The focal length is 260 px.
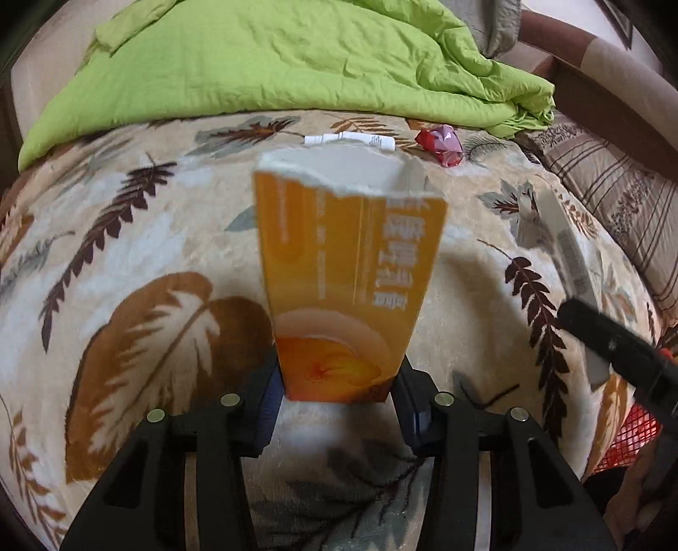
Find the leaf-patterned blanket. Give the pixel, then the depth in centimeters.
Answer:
(127, 237), 16.2 centimeters

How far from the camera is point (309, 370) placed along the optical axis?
95 millimetres

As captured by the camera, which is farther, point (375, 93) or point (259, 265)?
point (375, 93)

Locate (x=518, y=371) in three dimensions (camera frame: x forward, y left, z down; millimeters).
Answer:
(135, -120, 59)

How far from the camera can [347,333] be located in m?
0.081

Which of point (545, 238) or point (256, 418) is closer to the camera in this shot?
point (256, 418)

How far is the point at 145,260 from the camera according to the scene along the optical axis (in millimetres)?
152

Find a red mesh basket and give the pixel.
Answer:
(632, 437)

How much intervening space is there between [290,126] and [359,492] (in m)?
0.381

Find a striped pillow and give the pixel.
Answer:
(615, 199)

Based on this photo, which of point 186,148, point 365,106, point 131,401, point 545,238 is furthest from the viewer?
point 365,106

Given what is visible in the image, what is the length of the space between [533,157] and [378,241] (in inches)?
24.47

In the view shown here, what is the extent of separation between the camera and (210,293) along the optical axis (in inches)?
5.76

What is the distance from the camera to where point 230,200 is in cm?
20.1

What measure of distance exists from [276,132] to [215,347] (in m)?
0.282

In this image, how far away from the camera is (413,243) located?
0.061 m

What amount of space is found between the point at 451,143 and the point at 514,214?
116 millimetres

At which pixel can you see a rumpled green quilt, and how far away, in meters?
(271, 64), 0.315 meters

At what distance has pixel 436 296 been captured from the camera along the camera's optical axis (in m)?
0.169

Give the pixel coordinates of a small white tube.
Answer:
(352, 140)

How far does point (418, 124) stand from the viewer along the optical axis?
1.253ft

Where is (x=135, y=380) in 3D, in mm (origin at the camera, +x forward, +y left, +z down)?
(102, 109, 53)

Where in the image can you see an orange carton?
(348,280)
